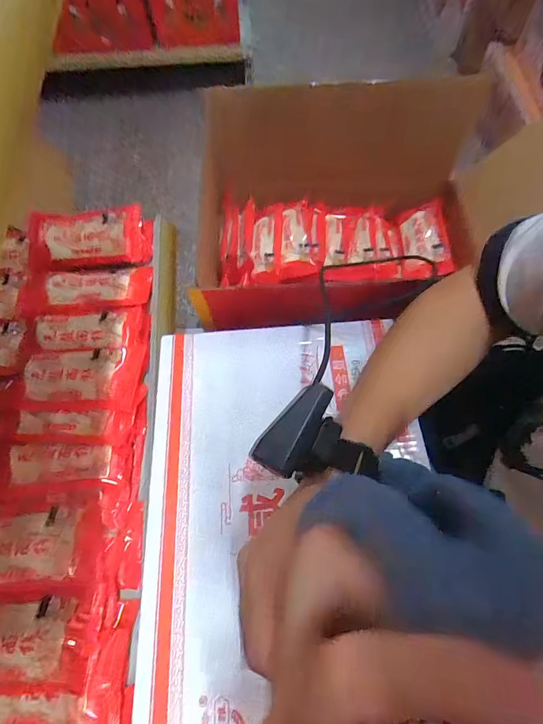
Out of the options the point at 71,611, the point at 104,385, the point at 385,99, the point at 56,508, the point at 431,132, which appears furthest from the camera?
the point at 431,132

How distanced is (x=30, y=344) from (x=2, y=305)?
102mm

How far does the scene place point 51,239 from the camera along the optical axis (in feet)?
1.741

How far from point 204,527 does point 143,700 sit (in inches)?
5.39

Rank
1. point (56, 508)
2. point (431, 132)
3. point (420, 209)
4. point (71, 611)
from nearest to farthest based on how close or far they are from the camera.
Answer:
point (71, 611) < point (56, 508) < point (431, 132) < point (420, 209)

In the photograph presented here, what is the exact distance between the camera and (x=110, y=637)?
0.346 m

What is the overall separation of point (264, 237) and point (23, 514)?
0.543 metres

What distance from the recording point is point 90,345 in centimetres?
45.4

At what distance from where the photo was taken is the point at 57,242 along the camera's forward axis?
1.731ft

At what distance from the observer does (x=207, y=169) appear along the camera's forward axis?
0.686 m

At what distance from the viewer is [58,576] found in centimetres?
35.1

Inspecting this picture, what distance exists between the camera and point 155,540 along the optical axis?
37.6 cm

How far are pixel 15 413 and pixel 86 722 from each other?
30.5 centimetres

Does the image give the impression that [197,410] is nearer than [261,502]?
No

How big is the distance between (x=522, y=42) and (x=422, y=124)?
768 mm

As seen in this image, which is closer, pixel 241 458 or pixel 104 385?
pixel 241 458

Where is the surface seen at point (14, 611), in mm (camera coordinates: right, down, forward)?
(-238, 231, 341)

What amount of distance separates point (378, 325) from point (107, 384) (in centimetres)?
32.1

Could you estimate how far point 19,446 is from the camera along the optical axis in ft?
1.332

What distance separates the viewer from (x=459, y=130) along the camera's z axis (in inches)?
23.31

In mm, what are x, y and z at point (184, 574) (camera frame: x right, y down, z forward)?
(-77, 189, 327)

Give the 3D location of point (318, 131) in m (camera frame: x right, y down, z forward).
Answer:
(0.070, -0.346, 0.553)

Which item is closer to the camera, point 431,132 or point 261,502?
point 261,502
